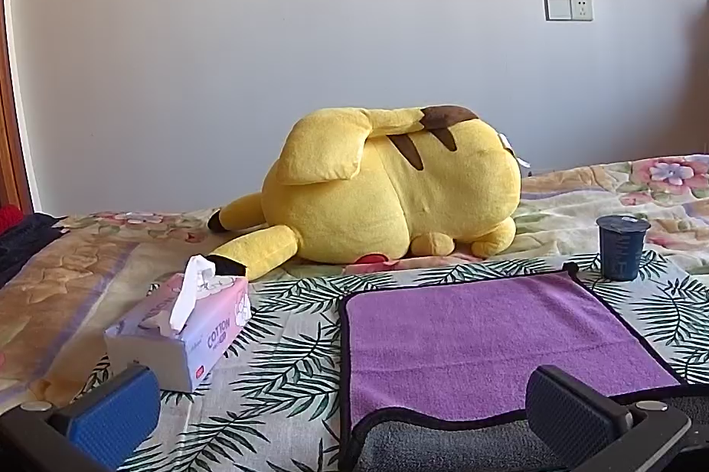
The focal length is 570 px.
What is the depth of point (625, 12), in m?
1.600
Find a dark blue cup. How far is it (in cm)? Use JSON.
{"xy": [619, 231], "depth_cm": 58.9}
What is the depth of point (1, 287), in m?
0.663
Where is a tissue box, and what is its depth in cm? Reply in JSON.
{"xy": [181, 359], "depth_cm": 44.7}
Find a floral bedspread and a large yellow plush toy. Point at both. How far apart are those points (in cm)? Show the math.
Floral bedspread: pixel (37, 338), depth ≈ 56.6 cm
Large yellow plush toy: pixel (394, 183), depth ≈ 77.6 cm
Offset in the image plane ≈ 45.3 cm
Depth offset = 77.6 - 56.6 = 21.0 cm
Distance = √(offset in the image plane² + depth offset²) = √(45.3² + 21.0²) = 49.9 cm
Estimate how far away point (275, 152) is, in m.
1.754
